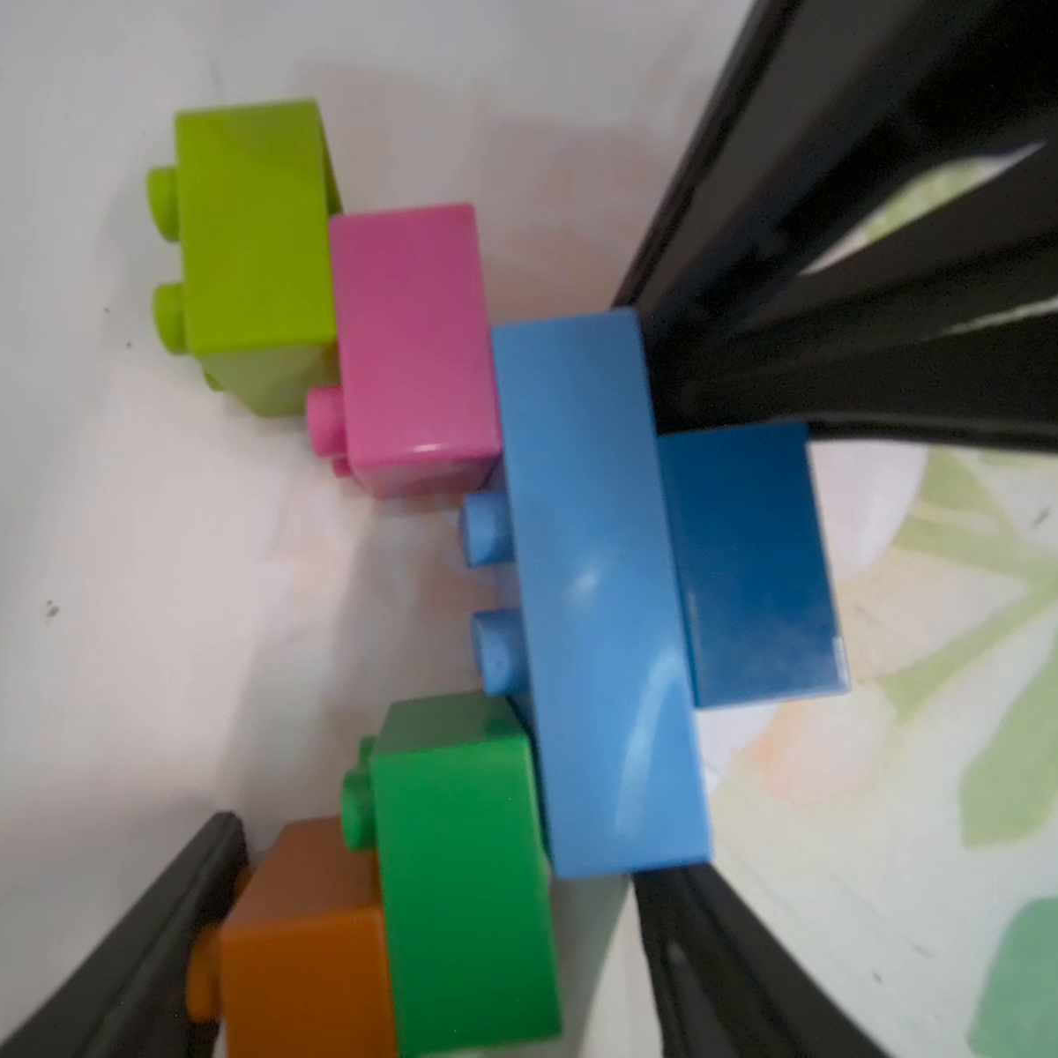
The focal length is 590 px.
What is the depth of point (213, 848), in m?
0.083
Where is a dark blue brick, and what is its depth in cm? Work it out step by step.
Location: (752, 567)
Endpoints: (678, 575), (824, 553)
Apparent size = √((824 − 678)² + (575 − 553)²) = 148 px
True size ≈ 1.9 cm
Distance = focal length × true size / apparent size = 590 × 1.9 / 148 = 7.6 cm
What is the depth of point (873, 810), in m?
0.105
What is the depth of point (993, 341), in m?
0.069
